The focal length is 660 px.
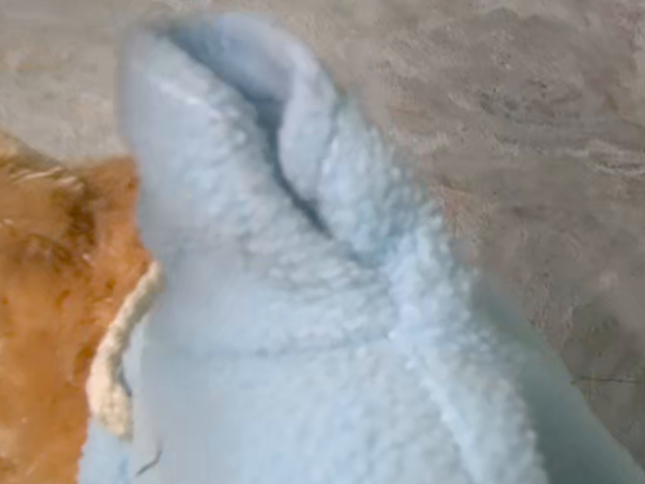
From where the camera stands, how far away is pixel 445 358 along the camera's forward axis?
0.071 m

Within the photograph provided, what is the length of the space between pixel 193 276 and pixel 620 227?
0.278m

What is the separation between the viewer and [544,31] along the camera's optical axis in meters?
0.415

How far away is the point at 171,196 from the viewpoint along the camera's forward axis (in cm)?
8.3

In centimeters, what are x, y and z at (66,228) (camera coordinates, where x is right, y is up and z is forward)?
(-5.5, 0.3, 15.7)

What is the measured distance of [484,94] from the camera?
1.255 ft

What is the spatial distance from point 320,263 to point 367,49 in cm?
36.7

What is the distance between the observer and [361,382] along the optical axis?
0.234ft

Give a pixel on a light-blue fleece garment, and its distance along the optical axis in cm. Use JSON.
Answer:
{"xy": [331, 440], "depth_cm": 7.0}

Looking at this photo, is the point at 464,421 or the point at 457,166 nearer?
the point at 464,421

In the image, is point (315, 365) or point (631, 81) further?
point (631, 81)

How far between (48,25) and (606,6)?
37.3 cm

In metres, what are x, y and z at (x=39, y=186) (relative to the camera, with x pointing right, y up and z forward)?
(-0.060, 0.011, 0.157)

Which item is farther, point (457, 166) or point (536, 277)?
point (457, 166)

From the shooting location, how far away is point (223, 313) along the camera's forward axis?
0.264ft

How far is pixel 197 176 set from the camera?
8.0 centimetres

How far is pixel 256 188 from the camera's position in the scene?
0.077m

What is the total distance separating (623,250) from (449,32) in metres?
0.190
